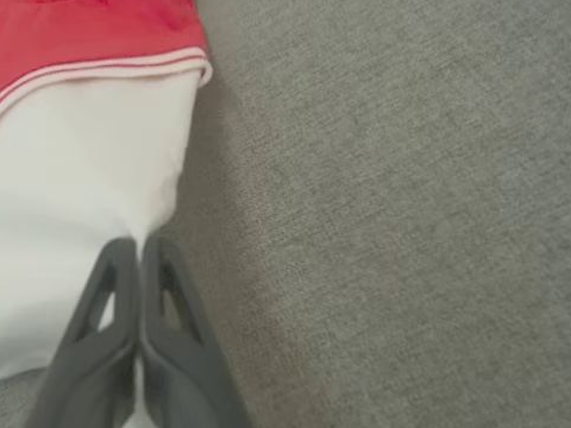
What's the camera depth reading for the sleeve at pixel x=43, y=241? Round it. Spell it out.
fourteen centimetres
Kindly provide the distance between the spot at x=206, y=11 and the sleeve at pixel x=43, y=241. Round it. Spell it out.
ten centimetres
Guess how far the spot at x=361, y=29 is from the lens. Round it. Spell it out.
seventeen centimetres
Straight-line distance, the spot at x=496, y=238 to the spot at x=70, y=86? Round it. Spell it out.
twelve centimetres
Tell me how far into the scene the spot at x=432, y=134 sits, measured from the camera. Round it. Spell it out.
sixteen centimetres
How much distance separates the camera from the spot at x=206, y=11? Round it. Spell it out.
twenty centimetres
